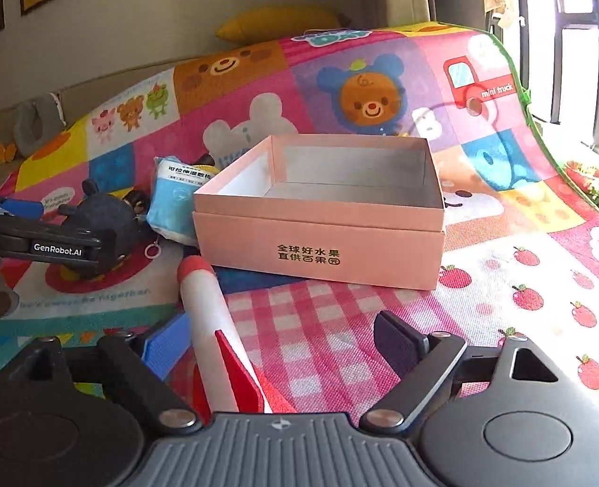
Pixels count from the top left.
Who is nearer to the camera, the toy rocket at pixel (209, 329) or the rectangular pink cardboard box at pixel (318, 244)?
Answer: The toy rocket
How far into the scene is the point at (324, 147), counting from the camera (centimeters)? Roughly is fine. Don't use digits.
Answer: Forty-two centimetres
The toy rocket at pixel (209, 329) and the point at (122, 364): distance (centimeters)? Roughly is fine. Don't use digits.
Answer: Thirteen centimetres
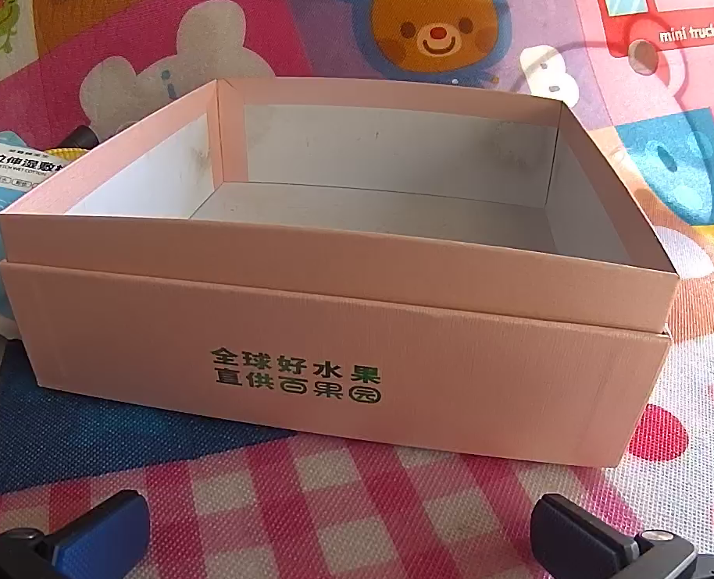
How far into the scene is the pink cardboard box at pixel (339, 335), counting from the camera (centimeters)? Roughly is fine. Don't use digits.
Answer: Fifteen centimetres
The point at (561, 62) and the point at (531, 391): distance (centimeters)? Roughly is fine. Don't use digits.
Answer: Thirty-one centimetres
